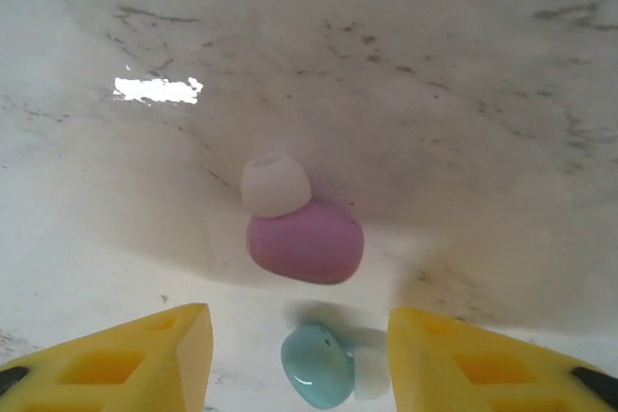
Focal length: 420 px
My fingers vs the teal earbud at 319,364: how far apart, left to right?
Roughly 0.5 cm to the right for the teal earbud at 319,364.
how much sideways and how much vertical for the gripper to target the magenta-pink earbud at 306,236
Approximately 0.1 cm to the right and 3.0 cm up.
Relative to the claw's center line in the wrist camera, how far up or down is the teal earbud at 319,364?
Just 1.2 cm down.
